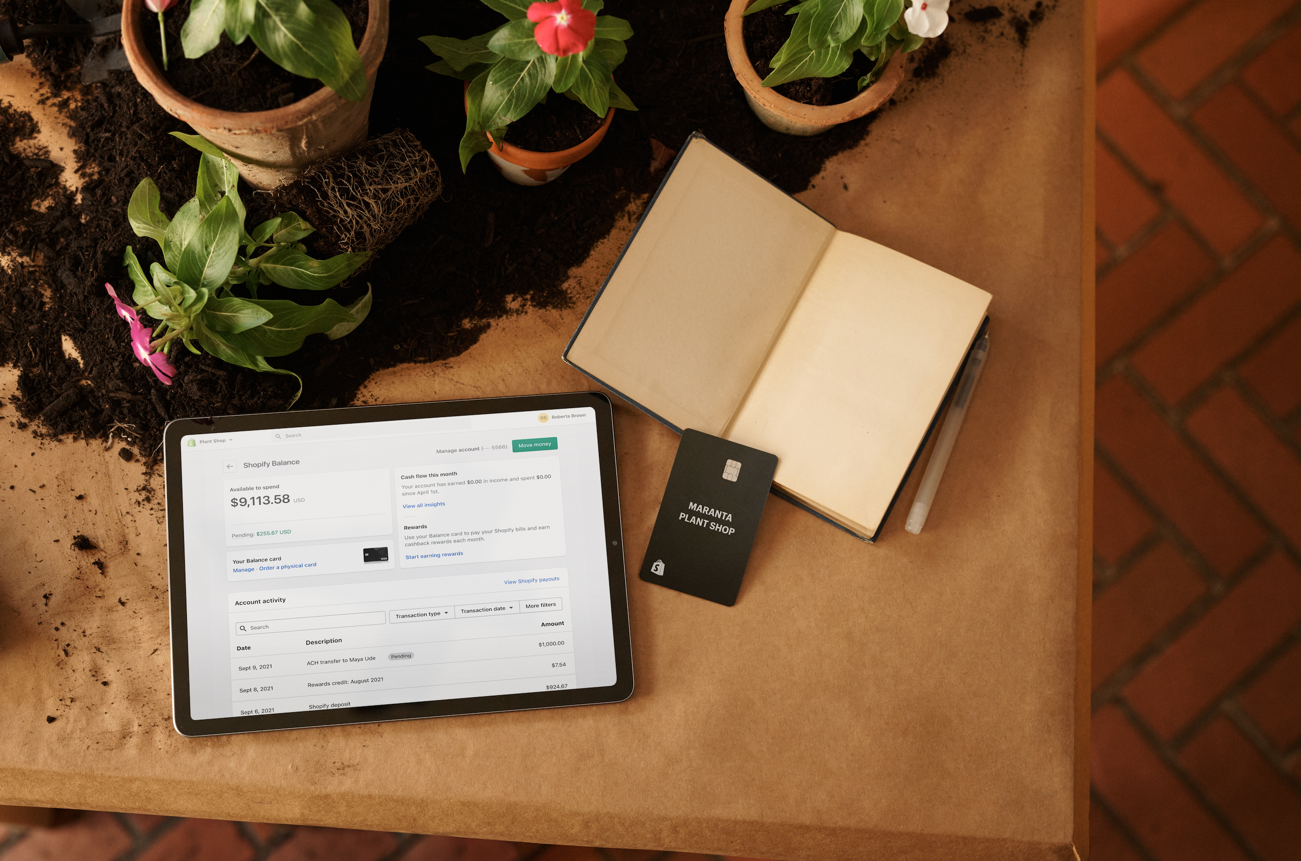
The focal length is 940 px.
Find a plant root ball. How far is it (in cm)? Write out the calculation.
Pixel: (366, 192)
Opposite edges: (284, 208), (437, 166)
Span in the image = sqrt((437 - 284)^2 + (208 - 166)^2) = 159 px
Actual span: about 8.0 cm
Distance = focal length * actual span / span in the image = 940 * 8.0 / 159 = 47.3 cm
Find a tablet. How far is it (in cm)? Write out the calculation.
Pixel: (394, 563)
Opposite edges: (172, 583), (621, 540)
Span in the image = sqrt((621 - 172)^2 + (583 - 540)^2) = 451 px
Actual span: about 24.3 cm
Distance = focal length * actual span / span in the image = 940 * 24.3 / 451 = 50.6 cm
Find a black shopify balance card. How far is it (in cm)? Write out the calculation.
Pixel: (709, 516)
Opposite edges: (686, 592), (731, 442)
Span in the image = sqrt((731 - 686)^2 + (592 - 442)^2) = 157 px
Actual span: about 8.6 cm
Distance = focal length * actual span / span in the image = 940 * 8.6 / 157 = 51.5 cm
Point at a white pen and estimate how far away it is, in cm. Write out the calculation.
Pixel: (947, 438)
Opposite edges: (911, 532), (986, 335)
Span in the image = sqrt((986 - 911)^2 + (532 - 335)^2) = 211 px
Actual span: about 11.9 cm
Distance = focal length * actual span / span in the image = 940 * 11.9 / 211 = 53.0 cm
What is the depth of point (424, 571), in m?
0.508
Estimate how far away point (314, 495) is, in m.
0.506
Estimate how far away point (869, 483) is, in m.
0.506
